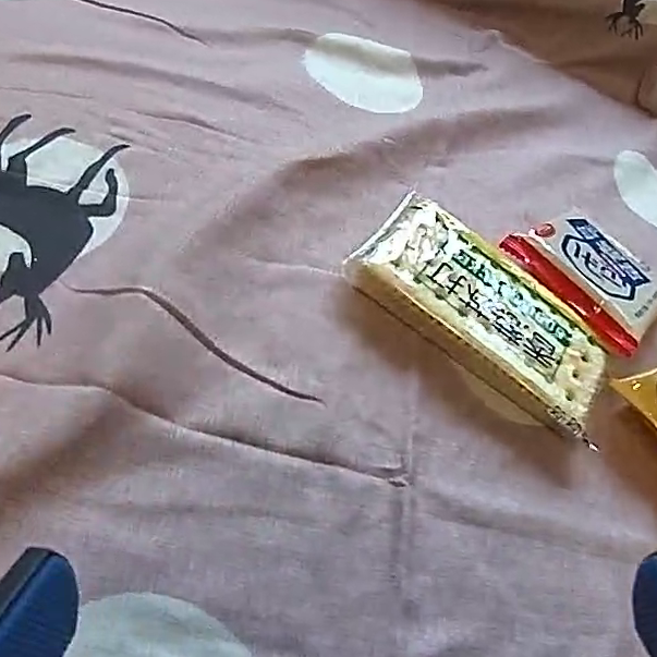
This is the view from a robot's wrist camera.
**Which way, right or left, should you tell someone standing in front of the camera and facing it to turn so the white-and-red pack at [596, 277] is straight ahead?
(A) right (B) left**
(B)

**If the green-and-cream cracker pack at [482, 314] is towed to the right on screen, is it being pulled toward the white-and-red pack at [596, 277]?
(A) no (B) yes**
(B)

